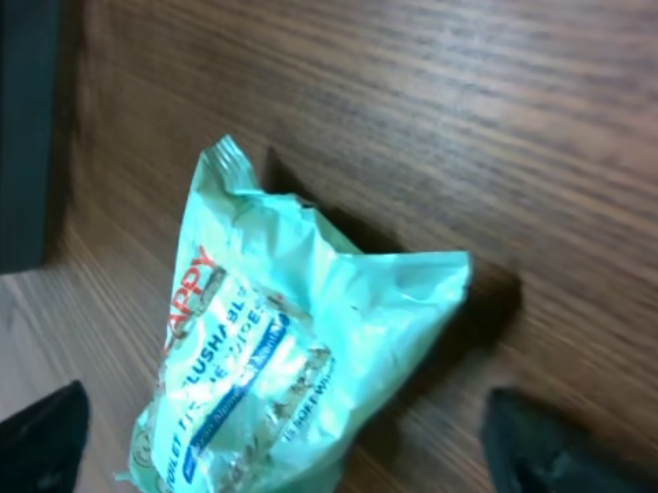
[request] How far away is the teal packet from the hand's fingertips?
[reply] About 20 millimetres.
